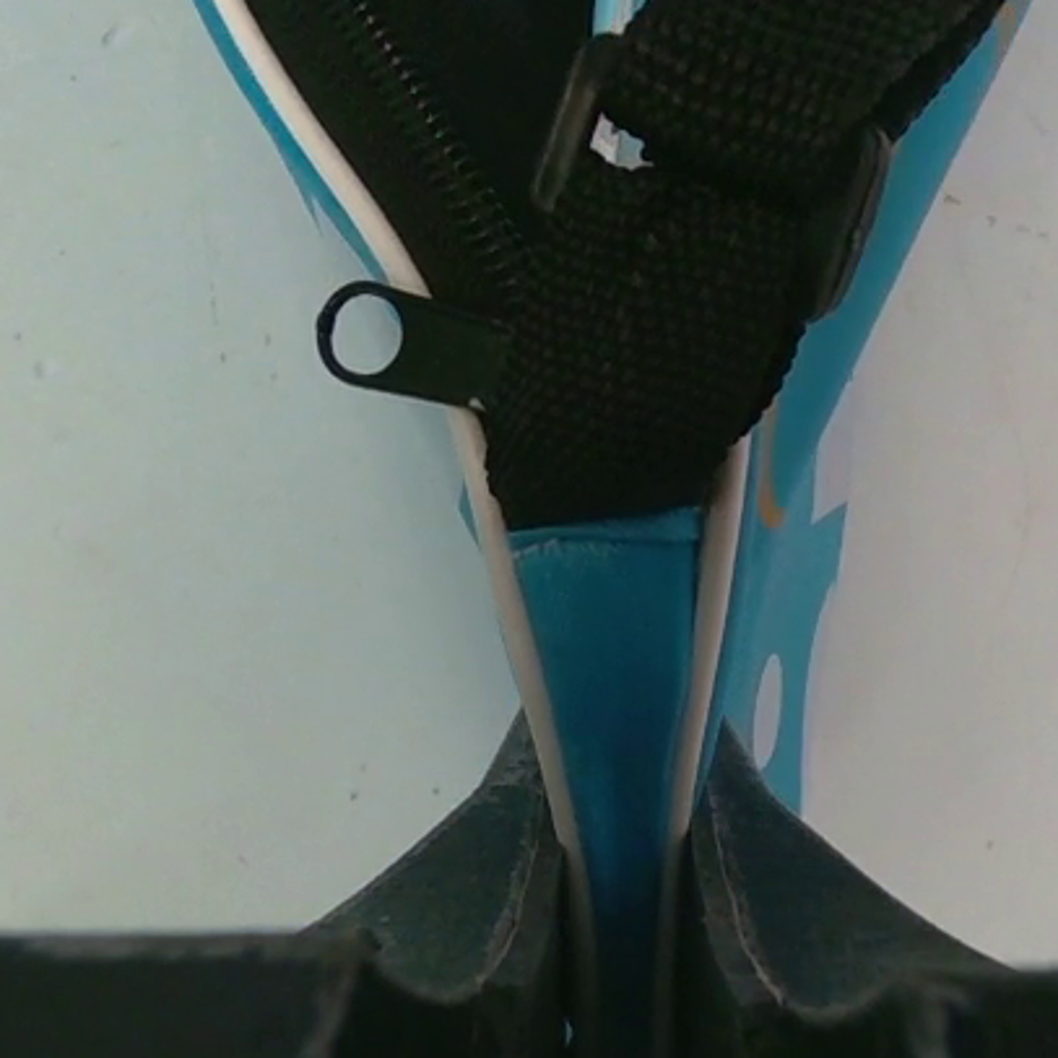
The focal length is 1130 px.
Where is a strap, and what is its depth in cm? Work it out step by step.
Position in the image: (765, 76)
Opposite edges: (557, 125), (840, 288)
Apparent size = √((840 − 557)² + (288 − 125)²) = 327 px
Physical size ≈ 2.7 cm
Depth = focal length × physical size ÷ apparent size = 1130 × 2.7 ÷ 327 = 9.3 cm
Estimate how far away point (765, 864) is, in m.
0.09
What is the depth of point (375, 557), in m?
0.27
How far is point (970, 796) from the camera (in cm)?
41.0
